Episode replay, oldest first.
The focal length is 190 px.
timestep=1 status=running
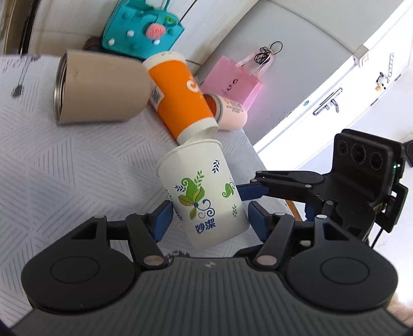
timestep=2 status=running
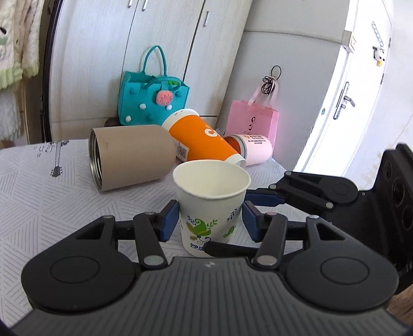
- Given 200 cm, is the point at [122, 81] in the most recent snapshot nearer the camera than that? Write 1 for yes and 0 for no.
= 1
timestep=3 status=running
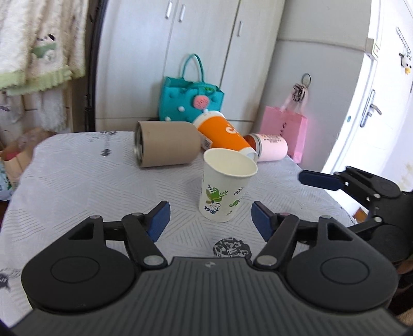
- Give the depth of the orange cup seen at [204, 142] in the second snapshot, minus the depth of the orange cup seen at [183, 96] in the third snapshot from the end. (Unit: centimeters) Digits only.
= 4.0
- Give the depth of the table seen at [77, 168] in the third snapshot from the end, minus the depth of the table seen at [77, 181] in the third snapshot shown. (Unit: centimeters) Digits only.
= -8.9
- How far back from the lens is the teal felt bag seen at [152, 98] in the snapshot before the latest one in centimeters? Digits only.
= 73.2
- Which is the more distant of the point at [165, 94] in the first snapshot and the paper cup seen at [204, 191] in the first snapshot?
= point at [165, 94] in the first snapshot
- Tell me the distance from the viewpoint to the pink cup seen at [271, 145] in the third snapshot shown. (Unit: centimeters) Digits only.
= 40.3
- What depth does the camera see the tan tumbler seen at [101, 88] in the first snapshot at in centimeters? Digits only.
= 15.0
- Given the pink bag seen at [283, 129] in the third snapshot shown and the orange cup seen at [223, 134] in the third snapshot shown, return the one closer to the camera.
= orange cup
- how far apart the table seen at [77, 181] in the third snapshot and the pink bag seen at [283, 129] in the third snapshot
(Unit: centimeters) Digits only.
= 100.4
